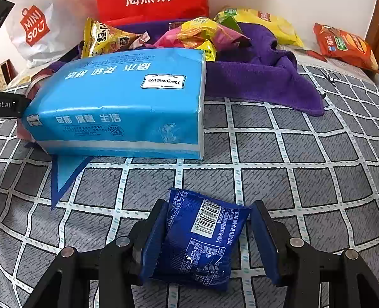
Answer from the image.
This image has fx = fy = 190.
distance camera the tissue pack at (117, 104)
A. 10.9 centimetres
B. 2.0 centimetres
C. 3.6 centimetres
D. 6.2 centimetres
A. 10.9 centimetres
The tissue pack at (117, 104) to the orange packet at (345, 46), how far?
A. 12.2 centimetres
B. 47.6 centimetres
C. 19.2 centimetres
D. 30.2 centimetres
B. 47.6 centimetres
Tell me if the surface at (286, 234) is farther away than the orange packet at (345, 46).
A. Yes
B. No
B. No
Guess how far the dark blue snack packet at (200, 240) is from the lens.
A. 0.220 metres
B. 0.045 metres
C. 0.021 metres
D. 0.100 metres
D. 0.100 metres
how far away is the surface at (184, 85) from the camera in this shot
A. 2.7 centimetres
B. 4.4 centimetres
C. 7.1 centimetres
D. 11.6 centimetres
D. 11.6 centimetres
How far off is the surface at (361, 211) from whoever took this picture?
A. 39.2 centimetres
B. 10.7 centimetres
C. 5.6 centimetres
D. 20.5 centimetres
B. 10.7 centimetres
